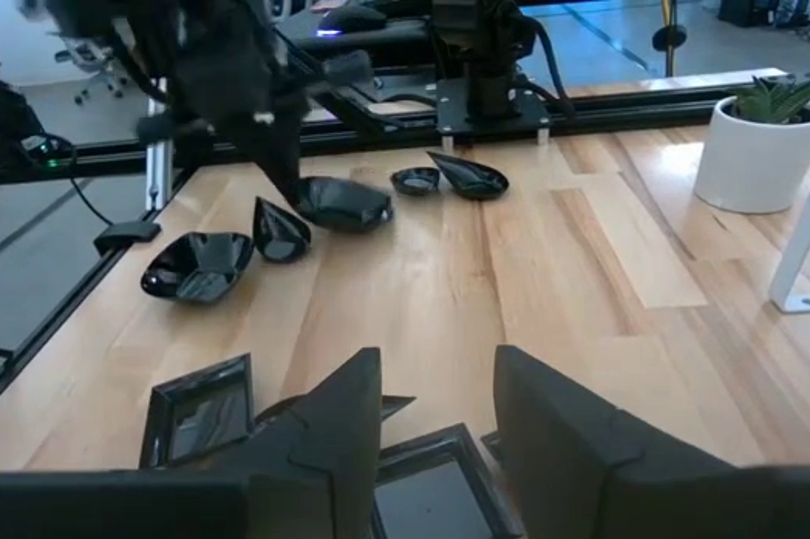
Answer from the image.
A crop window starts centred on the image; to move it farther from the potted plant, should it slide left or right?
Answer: Left.
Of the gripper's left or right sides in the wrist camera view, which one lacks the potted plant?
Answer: Left.
